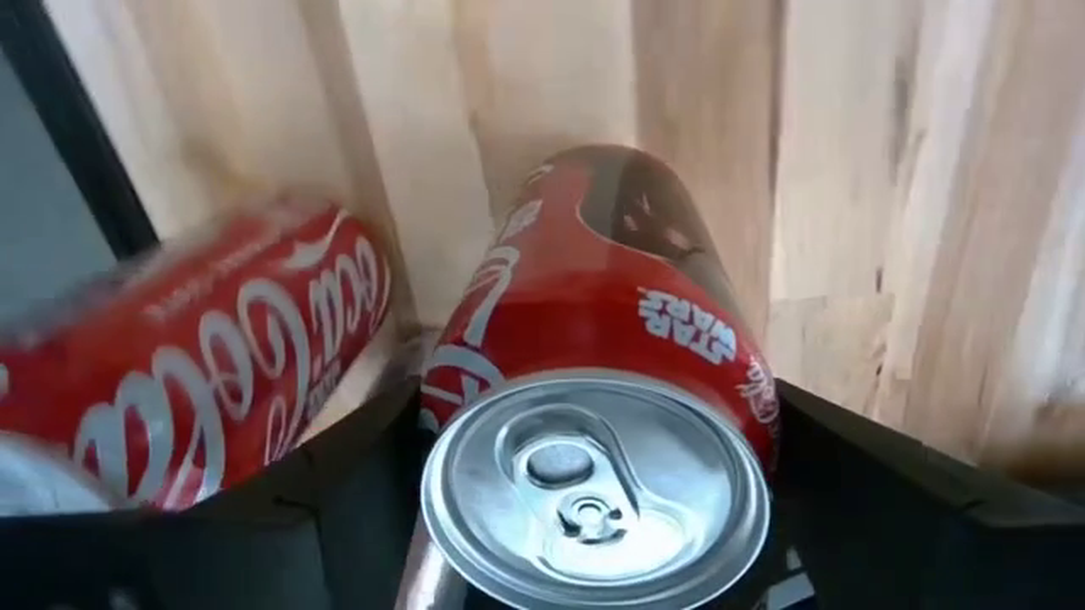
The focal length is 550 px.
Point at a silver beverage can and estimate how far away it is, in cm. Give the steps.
Location: (597, 490)
Edge pixels: (422, 491), (766, 487)
Size in pixels = √((766 − 422)² + (491 − 487)²) = 344 px
Actual size ≈ 5.1 cm
Depth = focal length × actual size / size in pixels = 550 × 5.1 / 344 = 8.2 cm
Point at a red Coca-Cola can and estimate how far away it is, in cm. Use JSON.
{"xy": [172, 371], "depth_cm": 11.8}
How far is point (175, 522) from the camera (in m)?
0.041
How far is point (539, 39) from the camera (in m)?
0.162
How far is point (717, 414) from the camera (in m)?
0.075
